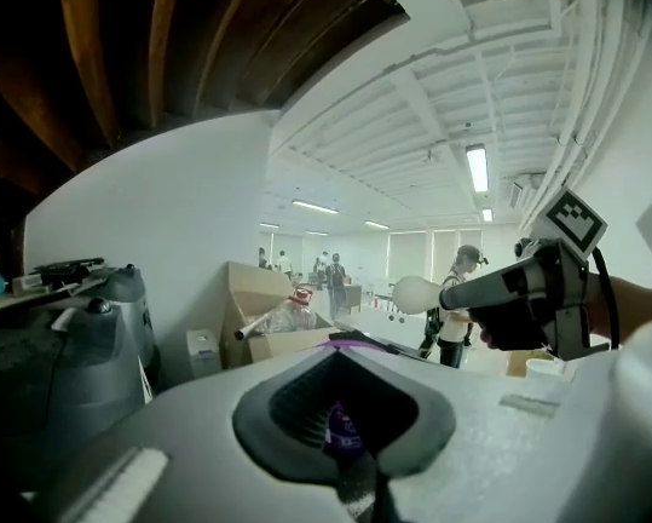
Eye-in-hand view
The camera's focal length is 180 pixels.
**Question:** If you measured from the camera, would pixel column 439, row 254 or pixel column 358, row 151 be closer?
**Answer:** pixel column 358, row 151

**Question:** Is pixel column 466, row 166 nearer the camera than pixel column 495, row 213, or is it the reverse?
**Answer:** pixel column 466, row 166

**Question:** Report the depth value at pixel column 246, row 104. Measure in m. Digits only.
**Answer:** 1.11

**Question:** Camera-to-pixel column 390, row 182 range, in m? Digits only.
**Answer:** 2.91

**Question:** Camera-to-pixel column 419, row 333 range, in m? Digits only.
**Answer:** 2.57

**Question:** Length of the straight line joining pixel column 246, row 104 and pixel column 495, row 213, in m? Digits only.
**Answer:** 5.20

